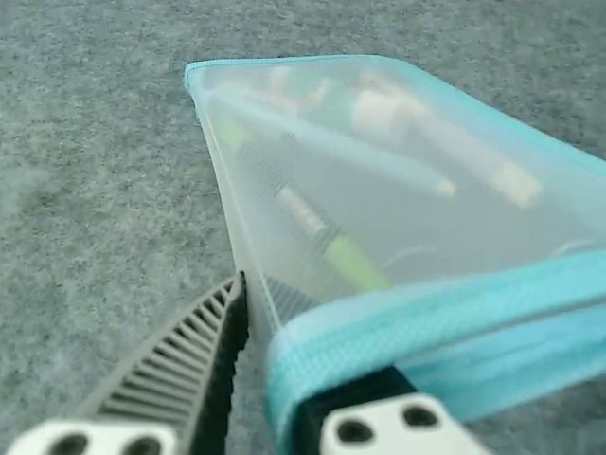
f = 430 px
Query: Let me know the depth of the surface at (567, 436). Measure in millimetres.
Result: I'd estimate 176 millimetres.
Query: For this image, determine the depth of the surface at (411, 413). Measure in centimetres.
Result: Around 7.6 centimetres.
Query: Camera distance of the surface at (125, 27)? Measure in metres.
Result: Estimated at 0.283 metres.
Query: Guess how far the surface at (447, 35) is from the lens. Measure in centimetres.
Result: That's 30.4 centimetres.
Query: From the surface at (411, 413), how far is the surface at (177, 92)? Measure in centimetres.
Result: Roughly 23.4 centimetres in a straight line.
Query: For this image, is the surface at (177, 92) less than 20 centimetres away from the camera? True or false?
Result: false
